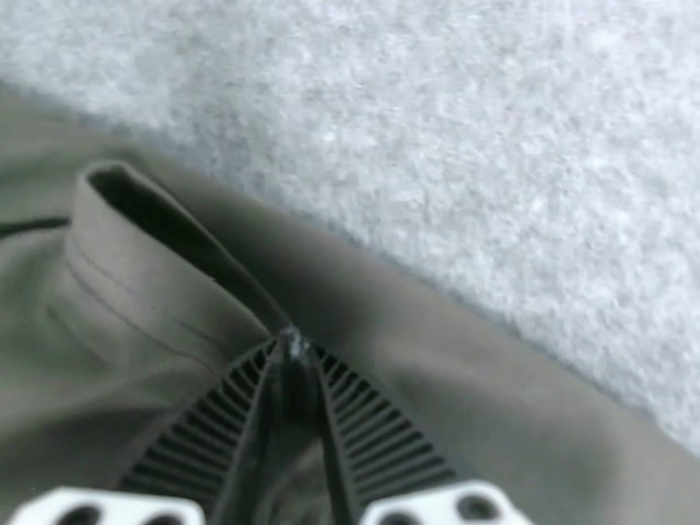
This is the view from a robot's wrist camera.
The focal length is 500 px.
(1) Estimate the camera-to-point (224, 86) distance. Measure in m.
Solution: 0.167
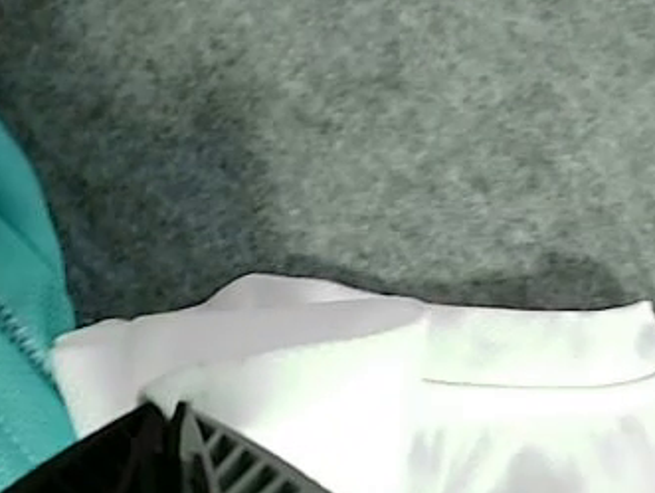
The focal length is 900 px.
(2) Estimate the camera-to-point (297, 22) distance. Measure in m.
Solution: 0.202
